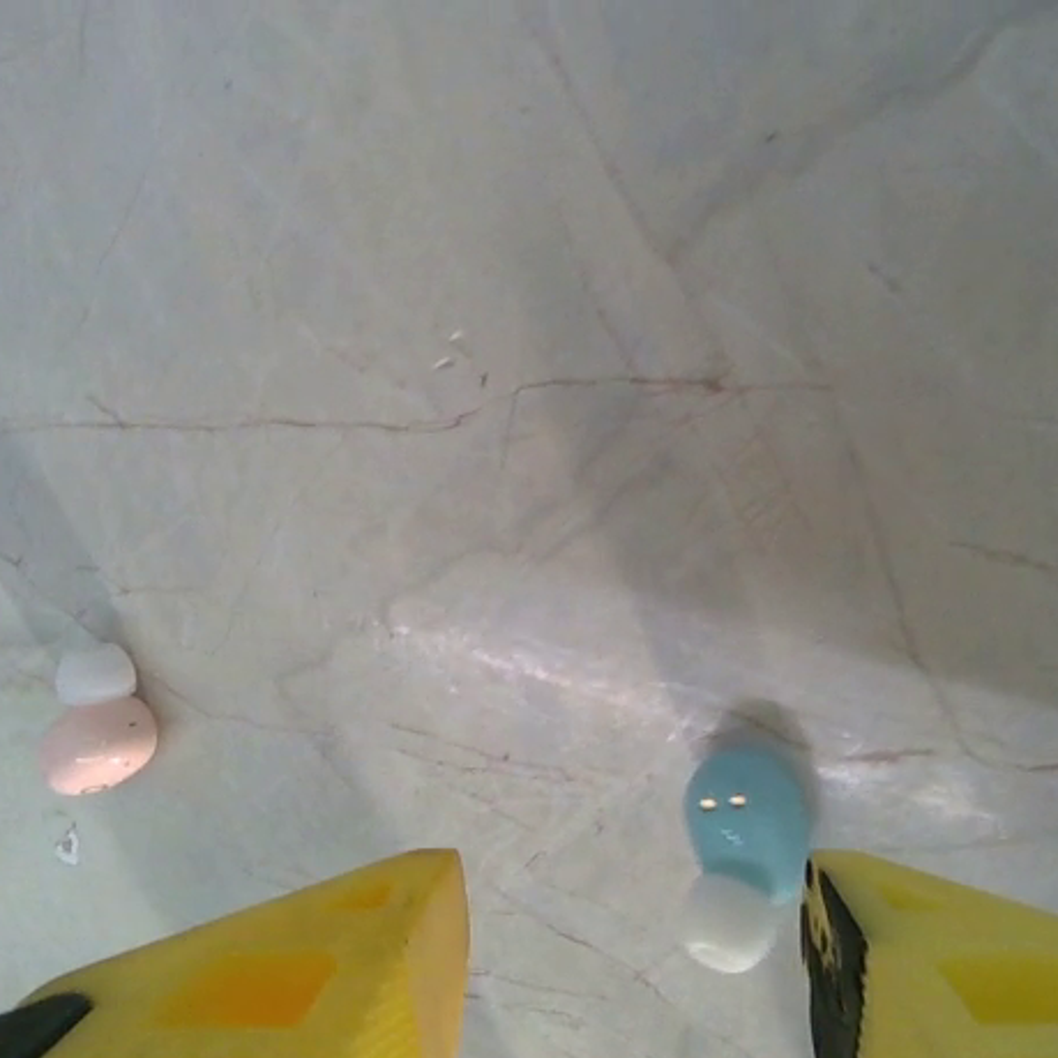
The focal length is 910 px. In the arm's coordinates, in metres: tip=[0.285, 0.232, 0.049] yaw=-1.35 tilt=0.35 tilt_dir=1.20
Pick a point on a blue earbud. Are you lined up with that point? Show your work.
Blue earbud: at (741, 812)
Spot straight below the gripper: (708, 736)
Offset right in the image ≈ 0.006 m
Offset up in the image ≈ -0.008 m
Image right, in the arm's axes = (cos(yaw), sin(yaw)) = (cos(-1.35), sin(-1.35)) = (0.219, -0.976)
Image up, in the arm's axes = (-sin(yaw), cos(yaw)) = (0.976, 0.219)
Move = offset right × image right + offset up × image up = 0.006 × (0.219, -0.976) + (-0.008) × (0.976, 0.219) = (-0.006, -0.008) m
Target = tip + move = (0.285, 0.232) + (-0.006, -0.008) = (0.279, 0.224) m
Length of the move = √((-0.006)² + (-0.008)²) = 0.010 m
Lined up (within 0.02 m)? 0.010 < 0.02, so yes
